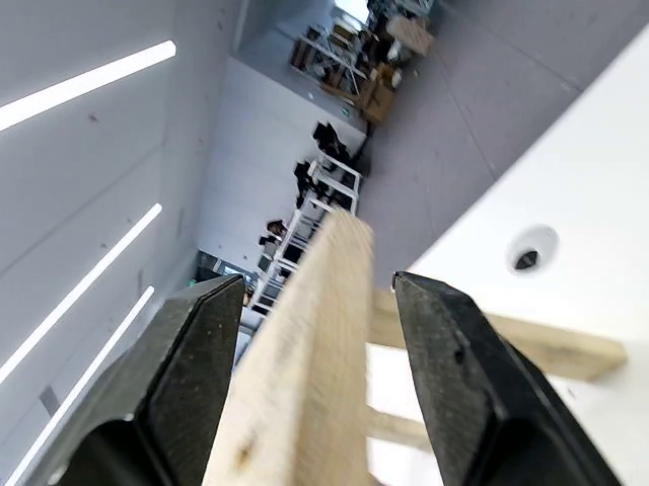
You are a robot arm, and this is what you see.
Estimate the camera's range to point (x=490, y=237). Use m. Its depth is about 0.39 metres.
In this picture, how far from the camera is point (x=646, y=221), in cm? I'd estimate 23 centimetres.
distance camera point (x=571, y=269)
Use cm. Roughly 28 centimetres from the viewpoint.
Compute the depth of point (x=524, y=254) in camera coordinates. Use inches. Depth: 13 inches.
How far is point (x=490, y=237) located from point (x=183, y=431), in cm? The distance is about 41 centimetres.
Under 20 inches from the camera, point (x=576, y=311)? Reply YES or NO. YES
